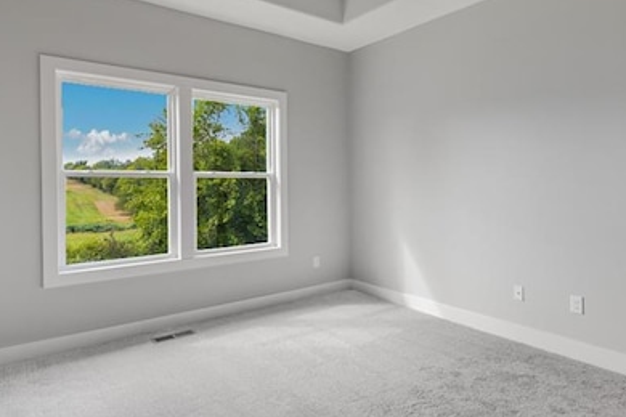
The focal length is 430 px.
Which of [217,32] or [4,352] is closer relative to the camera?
[4,352]

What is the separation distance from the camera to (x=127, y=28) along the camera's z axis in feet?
11.3

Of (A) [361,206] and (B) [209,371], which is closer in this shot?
(B) [209,371]

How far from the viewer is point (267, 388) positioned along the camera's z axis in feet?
8.92

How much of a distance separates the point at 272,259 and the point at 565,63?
9.95 feet

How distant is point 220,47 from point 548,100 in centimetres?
280

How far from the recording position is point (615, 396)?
256 cm

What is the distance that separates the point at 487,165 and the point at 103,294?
10.7 ft

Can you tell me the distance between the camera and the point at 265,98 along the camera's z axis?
4304 mm

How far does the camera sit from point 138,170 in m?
3.67

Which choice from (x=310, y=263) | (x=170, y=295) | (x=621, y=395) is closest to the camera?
(x=621, y=395)

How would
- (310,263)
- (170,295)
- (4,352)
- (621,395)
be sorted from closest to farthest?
(621,395) < (4,352) < (170,295) < (310,263)

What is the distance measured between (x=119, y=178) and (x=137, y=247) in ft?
1.98

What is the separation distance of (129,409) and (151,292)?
132 cm

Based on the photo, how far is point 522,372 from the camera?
9.50ft

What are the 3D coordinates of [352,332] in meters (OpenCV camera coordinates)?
(0.33, 1.02, 3.65)

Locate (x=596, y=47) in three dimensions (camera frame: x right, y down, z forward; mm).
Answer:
(1920, -1099, 2864)

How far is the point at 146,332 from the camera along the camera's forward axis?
3636 mm

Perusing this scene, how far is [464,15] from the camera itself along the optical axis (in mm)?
3650

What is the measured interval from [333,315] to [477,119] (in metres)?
2.17

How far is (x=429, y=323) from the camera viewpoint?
3.88 metres

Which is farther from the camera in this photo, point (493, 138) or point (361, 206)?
point (361, 206)

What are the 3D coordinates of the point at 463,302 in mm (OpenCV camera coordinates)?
(1316, 811, 3846)
